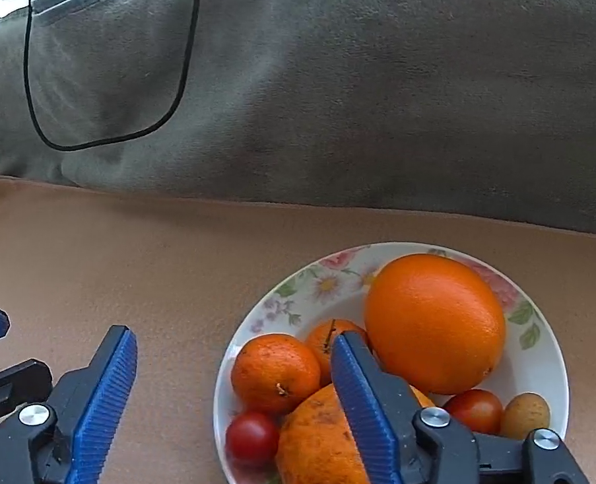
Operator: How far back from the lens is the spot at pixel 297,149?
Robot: about 248 millimeters
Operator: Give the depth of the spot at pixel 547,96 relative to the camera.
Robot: about 184 millimeters
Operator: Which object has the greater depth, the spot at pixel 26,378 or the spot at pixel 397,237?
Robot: the spot at pixel 397,237
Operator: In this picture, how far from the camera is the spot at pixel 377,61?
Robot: about 195 millimeters
